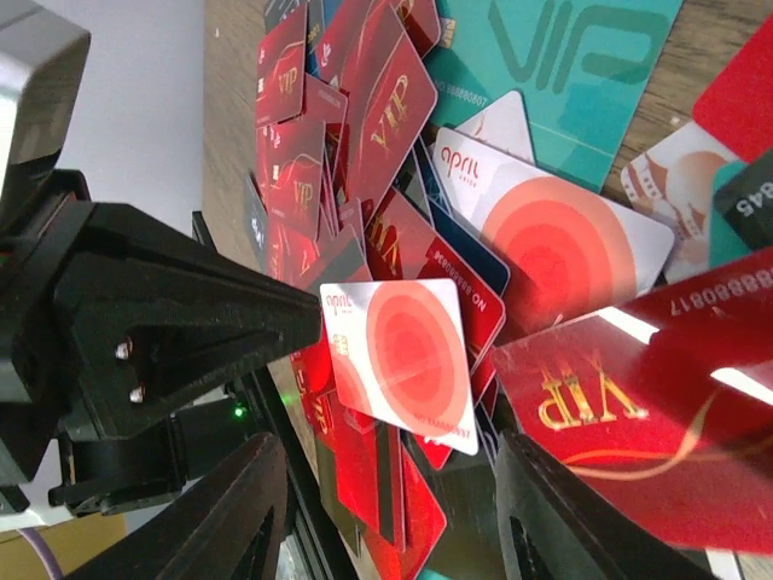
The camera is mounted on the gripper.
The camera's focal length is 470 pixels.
Q1. For the fingertips, which is closer: the blue card at (495,272) or the thin credit card at (283,47)? Answer in a sentence.
A1. Comparing distances from the fingertips to the blue card at (495,272) and to the thin credit card at (283,47), the shorter one belongs to the blue card.

